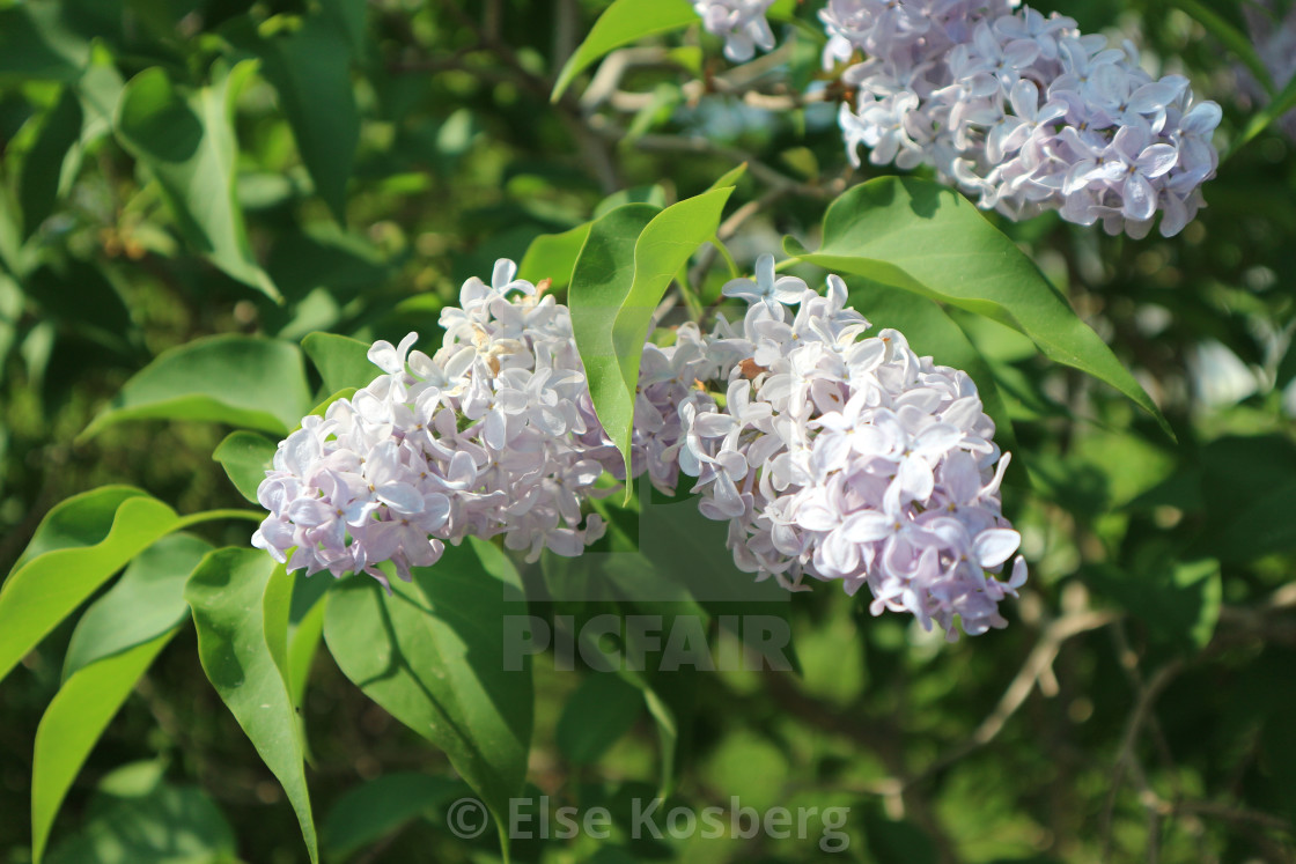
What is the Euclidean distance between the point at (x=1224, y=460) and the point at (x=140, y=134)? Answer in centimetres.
30.1 centimetres

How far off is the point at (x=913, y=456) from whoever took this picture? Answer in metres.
0.230 metres

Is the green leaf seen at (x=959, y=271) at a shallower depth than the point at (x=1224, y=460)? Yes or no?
Yes

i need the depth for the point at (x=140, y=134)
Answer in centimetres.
34.5 centimetres

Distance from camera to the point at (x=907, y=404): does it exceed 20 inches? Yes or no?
No

